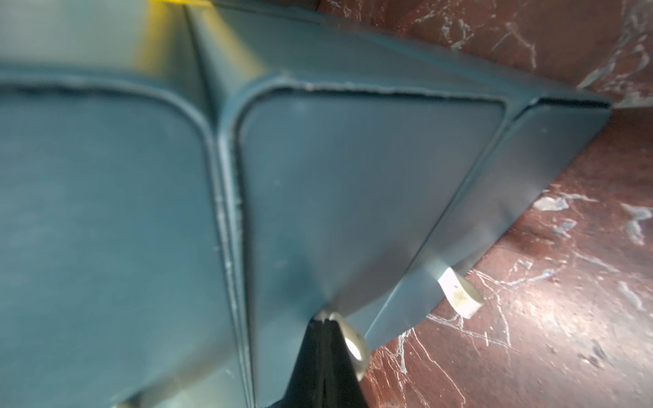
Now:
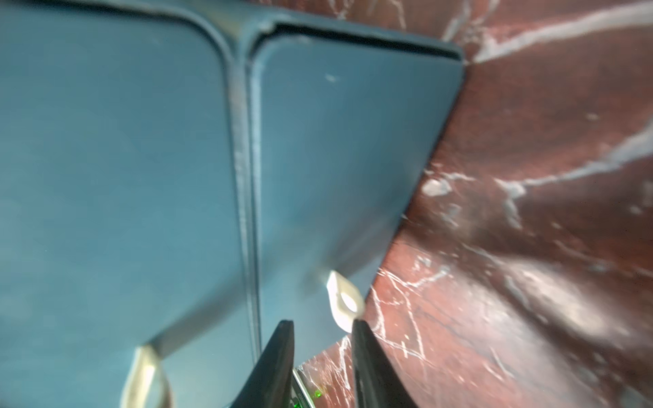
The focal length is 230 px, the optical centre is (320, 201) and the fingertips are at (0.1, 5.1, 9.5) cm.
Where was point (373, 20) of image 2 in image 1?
[496, 58]
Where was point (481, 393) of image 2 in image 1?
[576, 377]
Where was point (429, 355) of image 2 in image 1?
[517, 344]
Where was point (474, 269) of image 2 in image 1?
[584, 273]
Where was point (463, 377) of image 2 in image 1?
[555, 363]
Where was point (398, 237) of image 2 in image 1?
[498, 243]
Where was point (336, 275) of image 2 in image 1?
[452, 271]
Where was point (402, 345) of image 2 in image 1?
[485, 335]
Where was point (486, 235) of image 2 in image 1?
[603, 247]
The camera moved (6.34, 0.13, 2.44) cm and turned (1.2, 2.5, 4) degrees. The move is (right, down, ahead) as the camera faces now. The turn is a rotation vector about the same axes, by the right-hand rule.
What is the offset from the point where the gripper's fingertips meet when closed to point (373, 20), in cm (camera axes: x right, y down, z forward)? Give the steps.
In image 1: (496, 58)
Lens distortion: small
Without the rotation = (496, 58) rotated by (-1.2, -2.5, -4) degrees = (469, 58)
Shift in x = 469 − 373 = 96 px
Pixels from centre = 469 − 320 = 149 px
Depth = (focal length × move right − pixels from centre × move ahead) / shift = (230 × 6.34 − 149 × 2.44) / 96 = (1458.2 − 363.56) / 96 = 1094.64 / 96 = 11.4 cm
Right of the camera ≈ 2.7 cm
Down from the camera ≈ -8.3 cm
From the fingertips = (right, down, depth) − fingertips = (2.7, -8.3, 11.4) − (0.1, 5.1, 9.5) = (2.6, -13.4, 1.9) cm
Between the fingers? no
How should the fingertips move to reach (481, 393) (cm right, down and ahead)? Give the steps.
In image 1: (576, 377)
Lens distortion: small
Without the rotation = (576, 377) rotated by (-1.2, -2.5, -4) degrees = (569, 359)
Shift in x = 569 − 481 = 88 px
Pixels from centre = 569 − 320 = 249 px
Depth = (focal length × move right − pixels from centre × move ahead) / shift = (230 × 6.34 − 249 × 2.44) / 88 = (1458.2 − 607.56) / 88 = 850.64 / 88 = 9.7 cm
Right of the camera ≈ 6.8 cm
Down from the camera ≈ 7.6 cm
From the fingertips = (right, down, depth) − fingertips = (6.8, 7.6, 9.7) − (0.1, 5.1, 9.5) = (6.7, 2.5, 0.2) cm
Between the fingers? no
